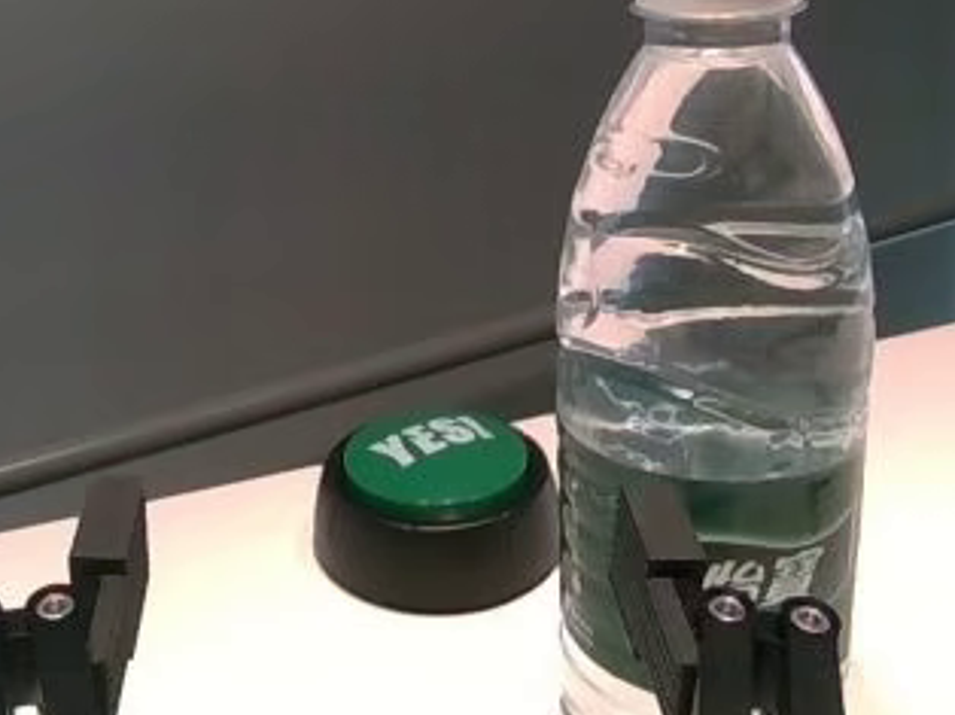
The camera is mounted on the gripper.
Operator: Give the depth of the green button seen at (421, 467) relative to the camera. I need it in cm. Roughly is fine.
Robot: About 40 cm.
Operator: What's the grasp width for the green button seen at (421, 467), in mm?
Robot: About 60 mm.
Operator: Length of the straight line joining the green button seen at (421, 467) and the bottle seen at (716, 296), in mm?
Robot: About 198 mm.
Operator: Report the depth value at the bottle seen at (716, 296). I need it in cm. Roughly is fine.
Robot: About 22 cm.
